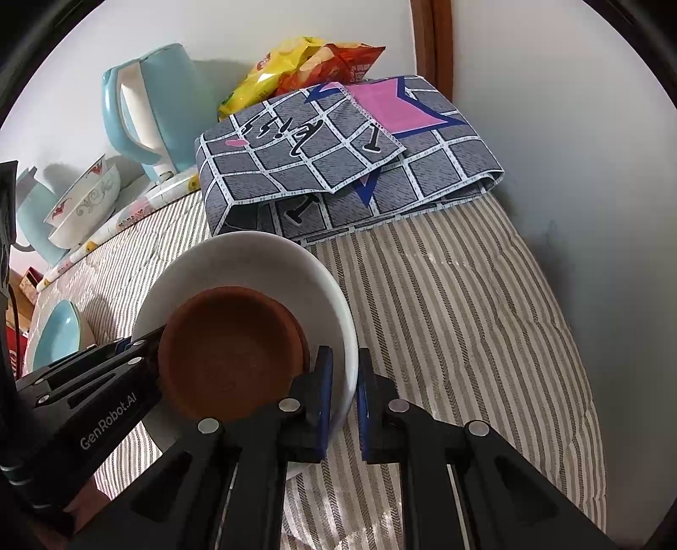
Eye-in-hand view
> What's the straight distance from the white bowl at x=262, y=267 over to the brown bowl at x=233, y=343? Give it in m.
0.043 m
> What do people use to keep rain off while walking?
An umbrella
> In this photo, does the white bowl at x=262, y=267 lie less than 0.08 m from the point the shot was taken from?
nope
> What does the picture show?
A robot gripper holds a large white bowl with a smaller brown bowl inside it over a striped cloth, with a folded grey cloth, snack-like packets and light blue jugs behind.
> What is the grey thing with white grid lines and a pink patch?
It is a folded piece of cloth.
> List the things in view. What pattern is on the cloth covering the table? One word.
Stripes
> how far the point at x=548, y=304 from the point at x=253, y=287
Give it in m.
0.203 m
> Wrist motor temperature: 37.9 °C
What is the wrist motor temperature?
37.9 °C
